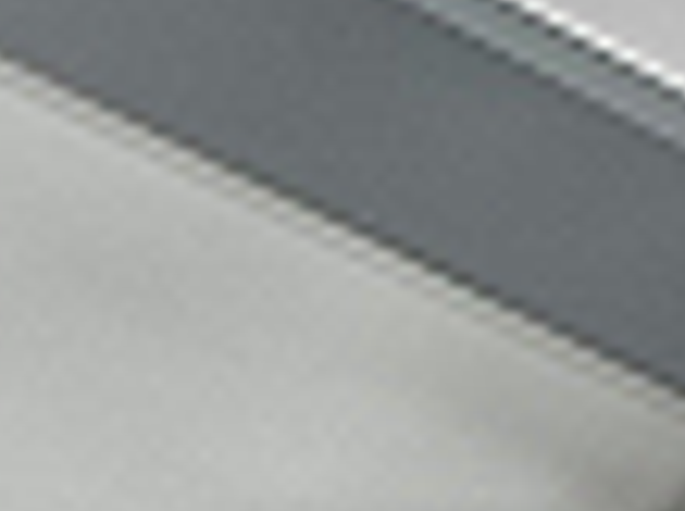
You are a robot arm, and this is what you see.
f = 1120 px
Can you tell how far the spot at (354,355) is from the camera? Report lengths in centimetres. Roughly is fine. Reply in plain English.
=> About 67 cm.
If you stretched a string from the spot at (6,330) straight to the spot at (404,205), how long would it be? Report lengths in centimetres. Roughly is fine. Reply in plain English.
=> Around 35 cm.
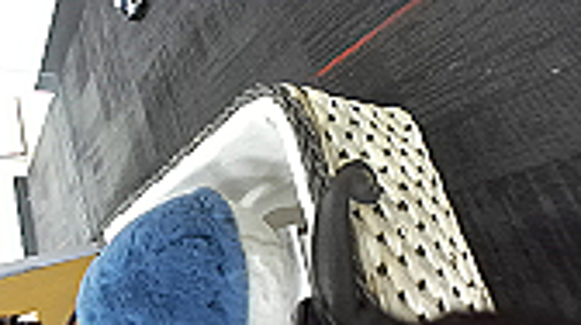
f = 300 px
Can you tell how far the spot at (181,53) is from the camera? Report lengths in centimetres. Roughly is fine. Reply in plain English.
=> About 81 cm.
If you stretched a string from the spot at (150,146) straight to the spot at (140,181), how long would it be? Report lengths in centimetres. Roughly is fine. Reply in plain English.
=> Around 16 cm.
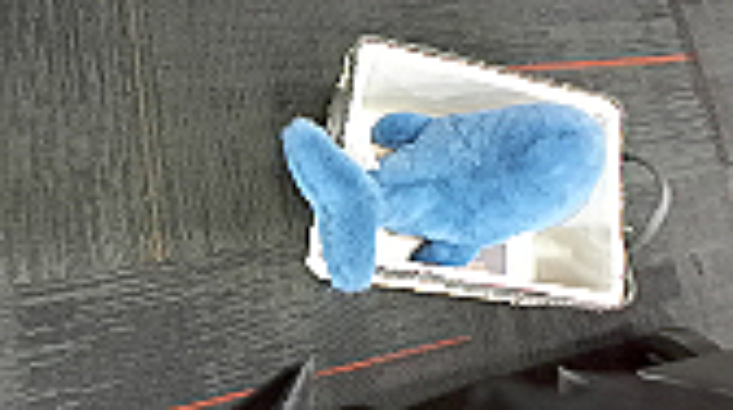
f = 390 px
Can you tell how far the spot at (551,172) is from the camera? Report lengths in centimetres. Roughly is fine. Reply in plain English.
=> About 42 cm.
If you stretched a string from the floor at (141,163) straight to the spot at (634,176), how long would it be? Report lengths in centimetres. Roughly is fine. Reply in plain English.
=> Around 86 cm.
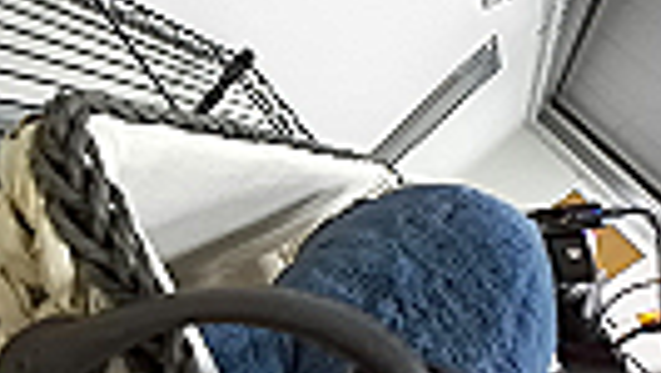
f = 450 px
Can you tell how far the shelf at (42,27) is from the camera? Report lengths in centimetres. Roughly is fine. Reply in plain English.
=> About 56 cm.
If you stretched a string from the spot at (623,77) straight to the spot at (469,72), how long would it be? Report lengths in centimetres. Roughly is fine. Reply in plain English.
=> Around 155 cm.
